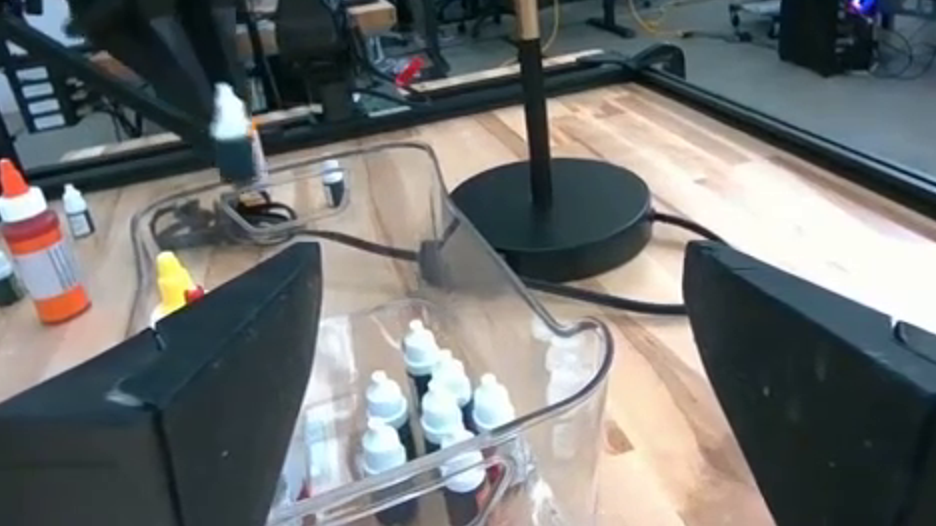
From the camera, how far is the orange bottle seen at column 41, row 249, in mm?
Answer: 443 mm.
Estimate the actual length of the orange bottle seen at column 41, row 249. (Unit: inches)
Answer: 4.7 in.
